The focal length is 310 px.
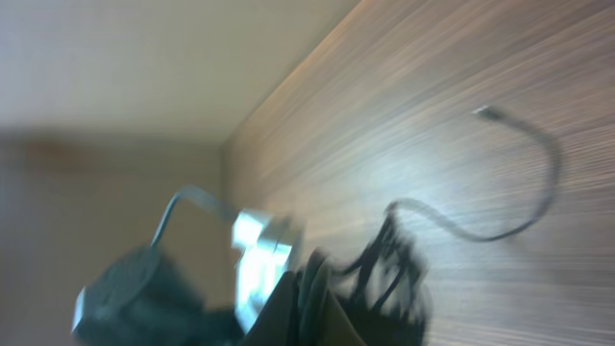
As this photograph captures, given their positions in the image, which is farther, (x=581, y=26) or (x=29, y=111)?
(x=29, y=111)

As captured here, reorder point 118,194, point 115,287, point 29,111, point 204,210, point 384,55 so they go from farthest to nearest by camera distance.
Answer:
point 204,210 > point 118,194 > point 29,111 > point 384,55 > point 115,287

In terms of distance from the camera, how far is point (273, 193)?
774mm

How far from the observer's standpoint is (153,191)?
0.967m

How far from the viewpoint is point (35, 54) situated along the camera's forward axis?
58.1 centimetres

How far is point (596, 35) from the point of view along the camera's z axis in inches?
10.86

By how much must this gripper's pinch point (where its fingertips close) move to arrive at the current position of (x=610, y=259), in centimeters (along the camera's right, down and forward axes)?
(25.8, 3.9, 16.6)

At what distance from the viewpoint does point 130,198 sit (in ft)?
3.055

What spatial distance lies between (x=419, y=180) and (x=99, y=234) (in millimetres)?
873

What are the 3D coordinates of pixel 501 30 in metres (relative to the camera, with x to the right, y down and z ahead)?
(0.219, -0.157, 0.343)

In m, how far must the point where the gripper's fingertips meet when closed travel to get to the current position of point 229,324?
0.166

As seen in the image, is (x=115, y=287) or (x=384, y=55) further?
(x=384, y=55)

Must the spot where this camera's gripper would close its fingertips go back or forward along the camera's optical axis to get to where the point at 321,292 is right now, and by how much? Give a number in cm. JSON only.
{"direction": "back", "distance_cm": 2.0}

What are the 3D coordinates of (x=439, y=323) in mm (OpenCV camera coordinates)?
(169, 189, 386)

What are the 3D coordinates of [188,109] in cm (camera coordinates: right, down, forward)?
(-31.4, -17.1, 84.6)

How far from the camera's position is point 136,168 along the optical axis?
0.963 m

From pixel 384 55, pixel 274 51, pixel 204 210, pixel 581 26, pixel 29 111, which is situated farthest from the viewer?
pixel 204 210

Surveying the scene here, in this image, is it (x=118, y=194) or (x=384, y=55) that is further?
(x=118, y=194)

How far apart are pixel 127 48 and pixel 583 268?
2.445 ft

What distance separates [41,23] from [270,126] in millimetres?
475

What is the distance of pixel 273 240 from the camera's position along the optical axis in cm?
19.6

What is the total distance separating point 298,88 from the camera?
2.300 feet

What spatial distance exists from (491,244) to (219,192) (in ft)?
2.915

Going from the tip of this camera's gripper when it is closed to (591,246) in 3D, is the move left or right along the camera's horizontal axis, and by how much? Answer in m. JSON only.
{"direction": "right", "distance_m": 0.252}

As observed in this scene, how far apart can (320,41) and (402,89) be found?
258mm

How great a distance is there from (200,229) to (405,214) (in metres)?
0.750

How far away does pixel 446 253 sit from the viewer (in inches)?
15.14
